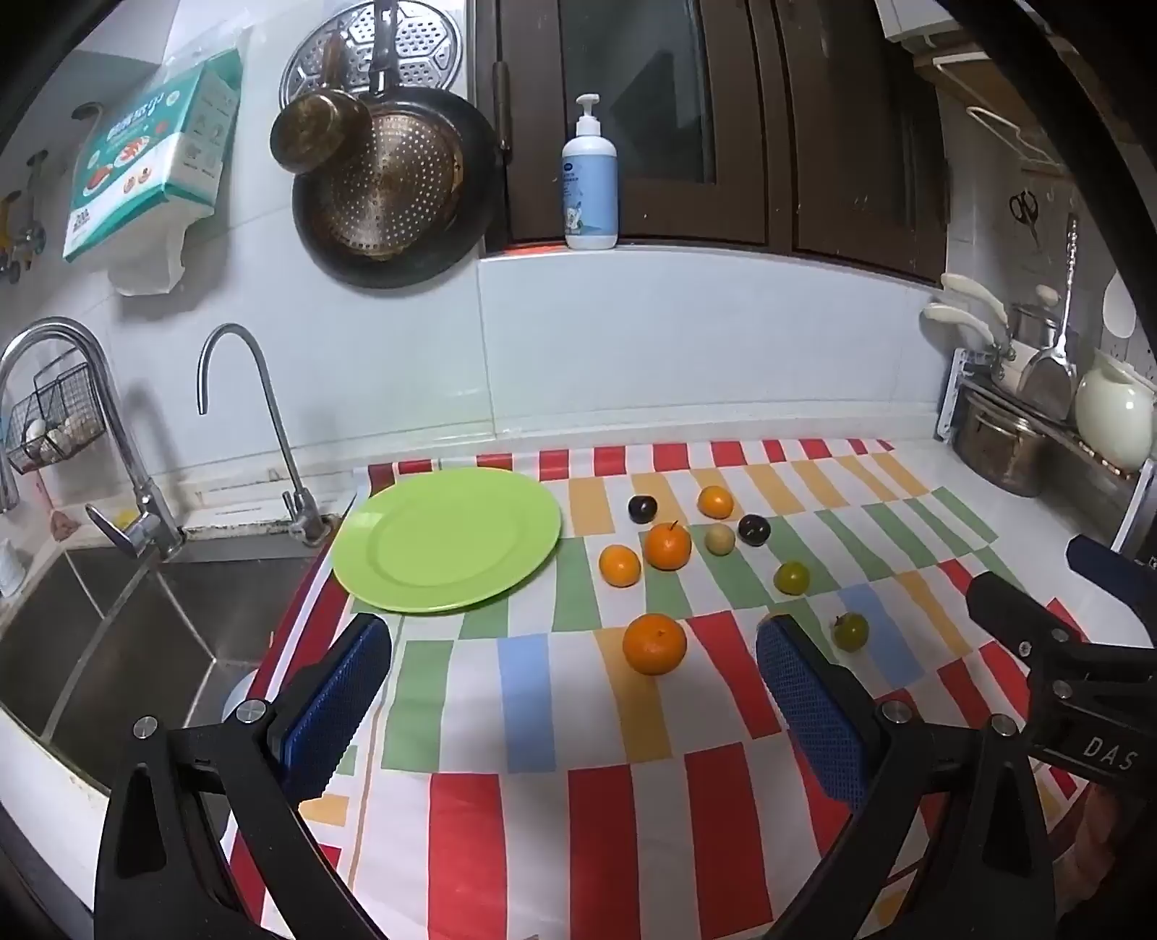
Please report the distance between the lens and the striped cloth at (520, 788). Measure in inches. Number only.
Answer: 8.1
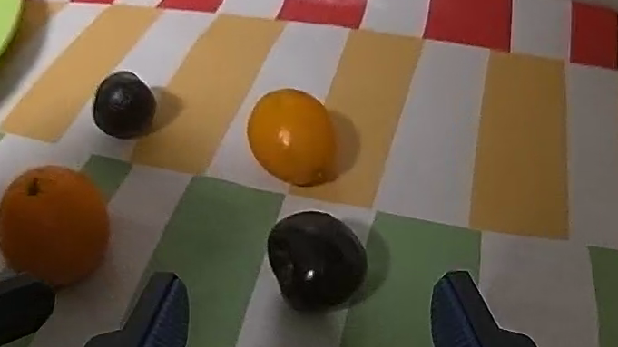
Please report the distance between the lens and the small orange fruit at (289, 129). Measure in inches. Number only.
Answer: 7.6
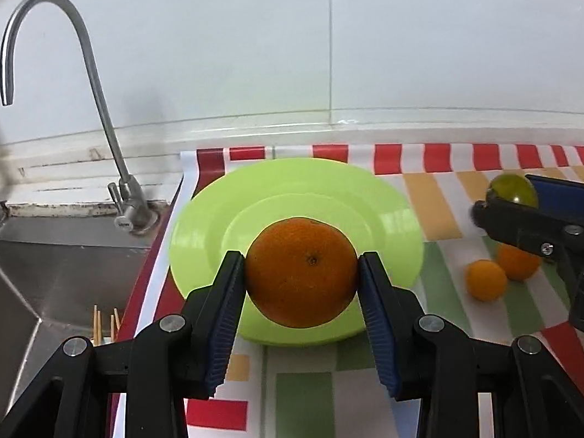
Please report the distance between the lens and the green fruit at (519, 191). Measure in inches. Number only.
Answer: 5.0
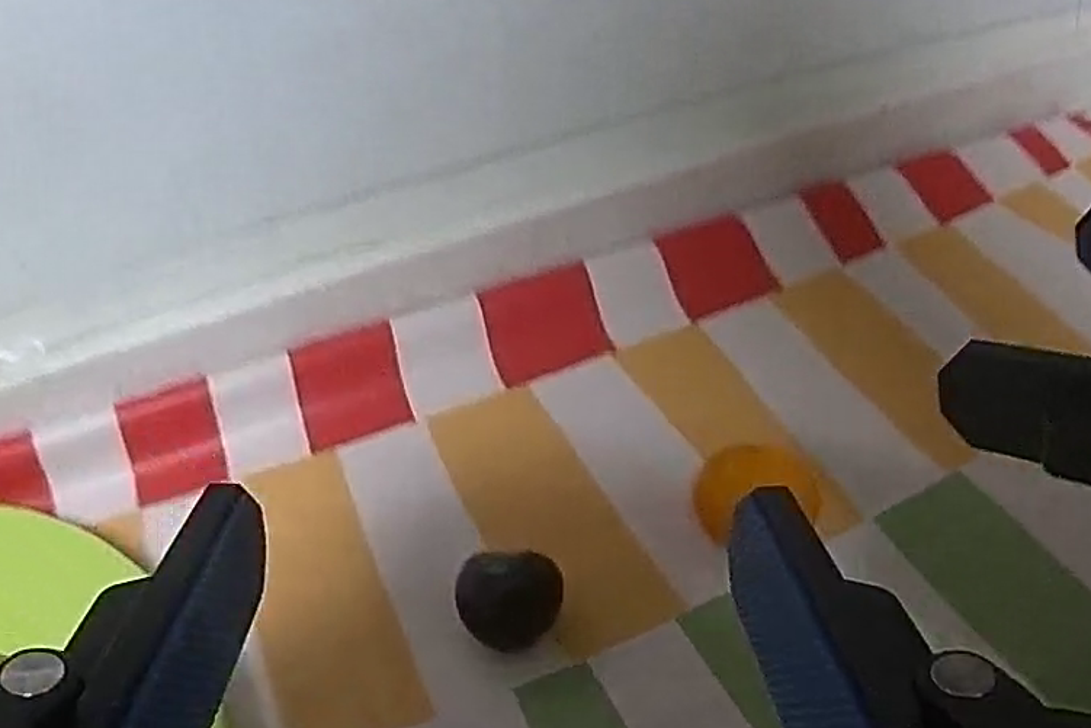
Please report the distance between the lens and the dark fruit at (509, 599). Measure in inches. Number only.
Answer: 8.4
